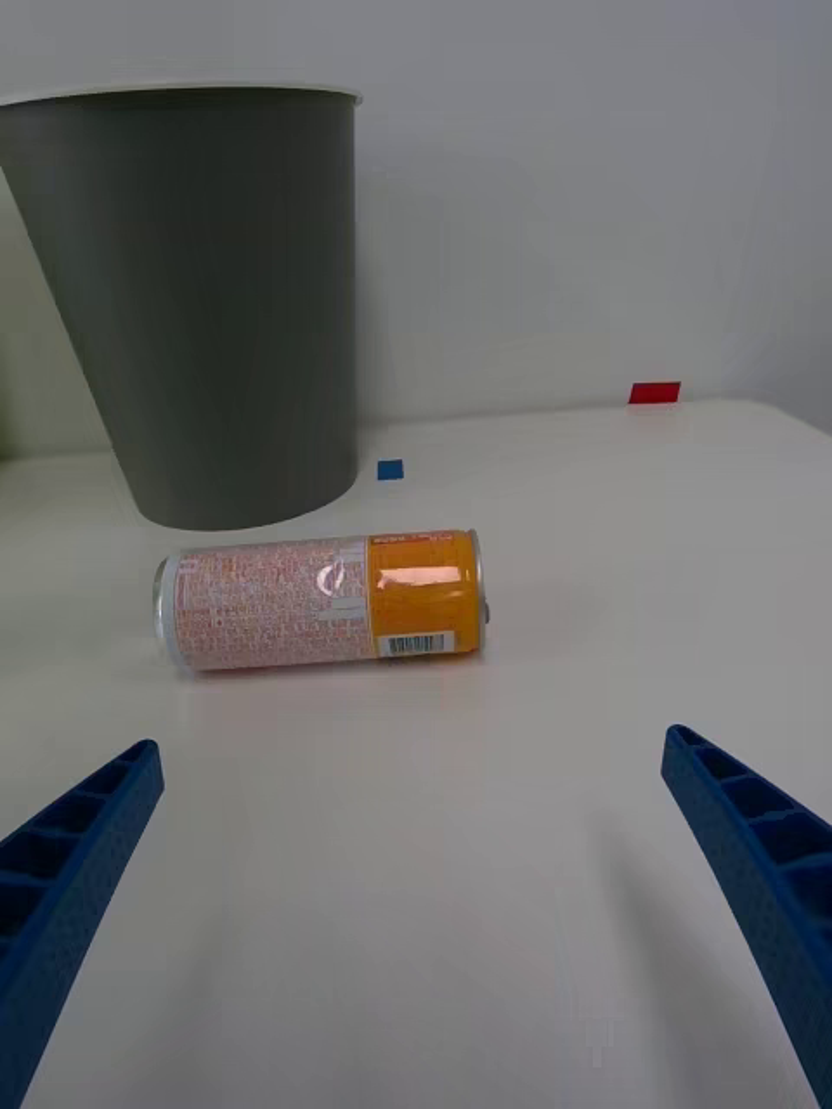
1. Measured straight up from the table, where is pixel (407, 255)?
13.5 centimeters
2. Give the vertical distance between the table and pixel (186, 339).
11.8 centimeters
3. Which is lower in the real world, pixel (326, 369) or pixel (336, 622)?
Pixel (336, 622)
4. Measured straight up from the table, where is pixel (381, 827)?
0.0 centimeters
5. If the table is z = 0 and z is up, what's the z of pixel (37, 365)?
7.4 centimeters
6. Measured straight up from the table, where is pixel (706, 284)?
9.8 centimeters
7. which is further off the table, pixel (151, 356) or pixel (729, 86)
Pixel (729, 86)
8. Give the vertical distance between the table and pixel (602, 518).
0.0 centimeters
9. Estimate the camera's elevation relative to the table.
18.3 centimeters
